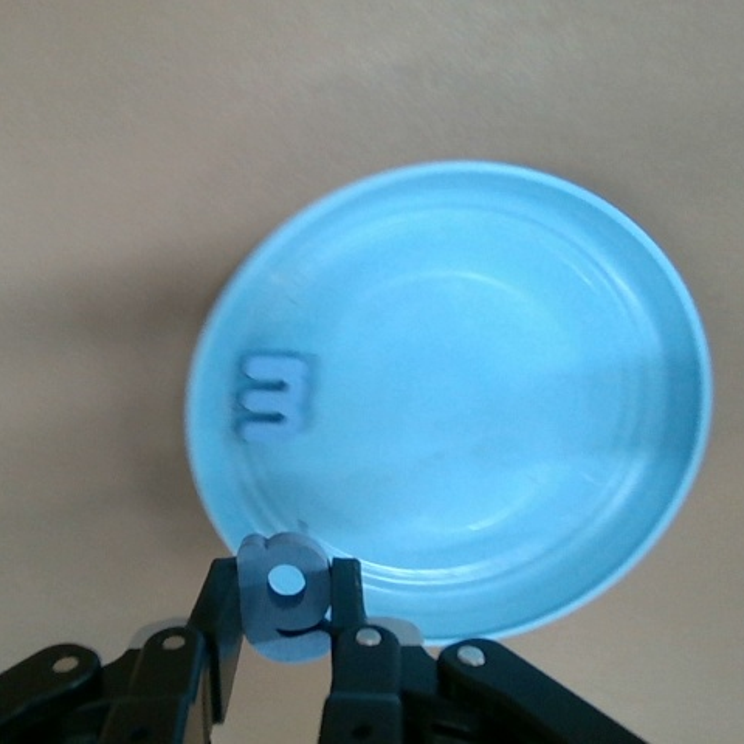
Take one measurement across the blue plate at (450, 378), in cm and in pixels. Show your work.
Real size ≈ 19.2 cm
Edges: (229, 285), (682, 498)
Size in the image = √((682 - 229)² + (498 - 285)²) = 501 px
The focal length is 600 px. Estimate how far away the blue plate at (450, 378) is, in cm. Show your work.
Distance from the camera = focal length × real size / size in the image = 600 × 19.2 / 501 = 23.0 cm
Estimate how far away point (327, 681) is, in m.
0.295
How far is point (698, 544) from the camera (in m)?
0.271
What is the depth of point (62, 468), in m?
0.259
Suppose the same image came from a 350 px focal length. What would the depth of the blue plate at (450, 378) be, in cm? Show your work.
Distance from the camera = focal length × real size / size in the image = 350 × 19.2 / 501 = 13.4 cm
